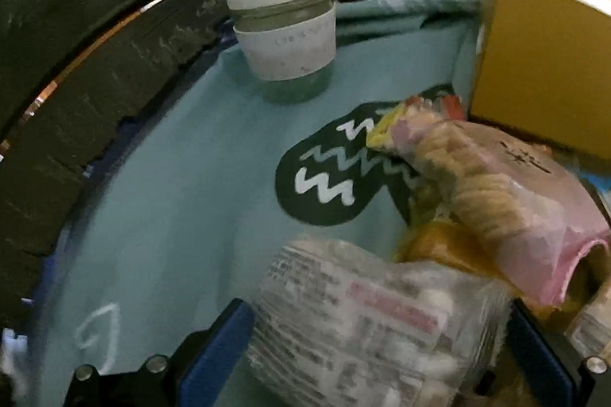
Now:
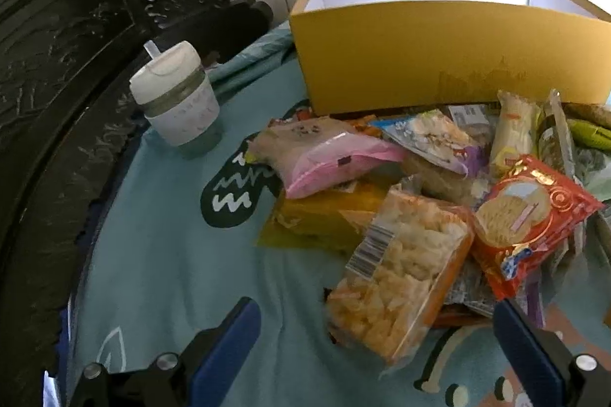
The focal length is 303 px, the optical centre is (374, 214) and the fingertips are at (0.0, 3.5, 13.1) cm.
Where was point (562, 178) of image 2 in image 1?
out of view
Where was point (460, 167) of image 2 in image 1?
out of view
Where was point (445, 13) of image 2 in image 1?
out of view
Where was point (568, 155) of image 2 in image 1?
out of view
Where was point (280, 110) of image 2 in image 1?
[417, 86]
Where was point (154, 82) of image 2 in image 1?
out of view
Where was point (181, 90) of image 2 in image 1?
[295, 9]
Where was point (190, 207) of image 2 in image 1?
[258, 171]
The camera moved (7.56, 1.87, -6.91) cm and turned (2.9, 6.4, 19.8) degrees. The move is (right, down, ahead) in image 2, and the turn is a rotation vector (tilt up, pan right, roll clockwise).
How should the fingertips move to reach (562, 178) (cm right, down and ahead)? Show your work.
Same point in image 1: out of view, so can't triangulate
Depth ≈ 15.0 cm
Right of the camera ≈ 10.9 cm
Down from the camera ≈ -2.1 cm
From the fingertips = (right, down, depth) - fingertips = (10.9, -2.1, 15.0) - (0.0, 3.5, 13.1) = (10.9, -5.6, 1.9) cm
Would closing now pinch that exact spot? no
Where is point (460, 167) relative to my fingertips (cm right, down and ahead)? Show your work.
Same point in image 1: out of view, so can't triangulate
Depth ≈ 17.1 cm
Right of the camera ≈ 5.0 cm
Down from the camera ≈ -2.8 cm
From the fingertips = (right, down, depth) - fingertips = (5.0, -2.8, 17.1) - (0.0, 3.5, 13.1) = (5.0, -6.3, 4.0) cm
Would closing now pinch that exact spot? no
